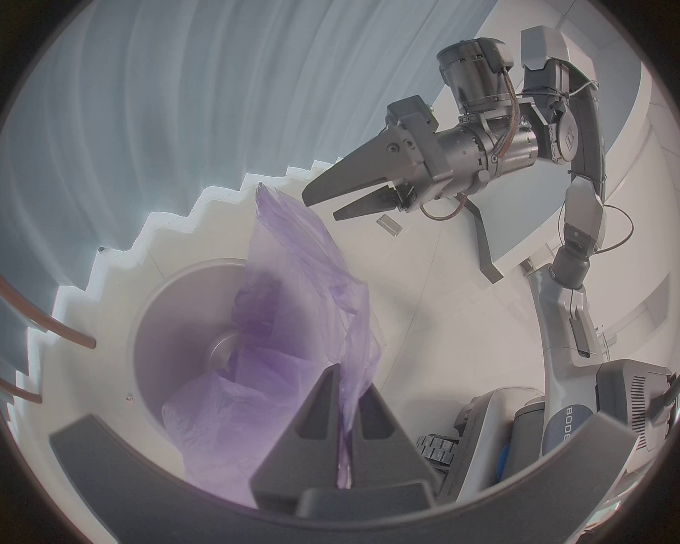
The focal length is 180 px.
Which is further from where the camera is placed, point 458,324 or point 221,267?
point 458,324

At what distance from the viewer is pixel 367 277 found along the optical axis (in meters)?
0.61

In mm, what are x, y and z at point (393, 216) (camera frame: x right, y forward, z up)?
(279, 926, 295)

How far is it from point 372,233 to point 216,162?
64.5cm

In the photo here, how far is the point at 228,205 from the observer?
57.2cm

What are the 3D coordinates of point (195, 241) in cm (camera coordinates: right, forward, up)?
(-43.2, 45.4, 9.2)

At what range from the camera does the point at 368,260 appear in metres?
0.66

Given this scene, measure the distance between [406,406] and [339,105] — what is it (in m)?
1.17

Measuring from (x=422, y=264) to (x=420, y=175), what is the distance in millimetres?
745

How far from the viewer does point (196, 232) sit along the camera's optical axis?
1.542 feet

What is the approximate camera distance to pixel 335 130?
79.3 cm

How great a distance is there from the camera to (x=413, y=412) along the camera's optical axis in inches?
15.69

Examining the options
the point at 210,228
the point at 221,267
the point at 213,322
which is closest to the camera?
the point at 221,267

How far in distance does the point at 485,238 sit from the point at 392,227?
0.96m

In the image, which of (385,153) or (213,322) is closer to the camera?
(385,153)

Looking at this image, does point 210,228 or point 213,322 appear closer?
point 213,322

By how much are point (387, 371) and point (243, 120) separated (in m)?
0.81

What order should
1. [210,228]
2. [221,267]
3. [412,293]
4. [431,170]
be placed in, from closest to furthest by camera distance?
[431,170] → [221,267] → [210,228] → [412,293]

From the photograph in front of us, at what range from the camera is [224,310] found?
0.900 ft

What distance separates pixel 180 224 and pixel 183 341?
0.45 m

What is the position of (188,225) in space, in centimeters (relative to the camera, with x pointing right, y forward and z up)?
(-48.6, 47.0, 14.8)

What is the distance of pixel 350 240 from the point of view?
68.6 centimetres

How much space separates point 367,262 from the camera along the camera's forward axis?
0.65m
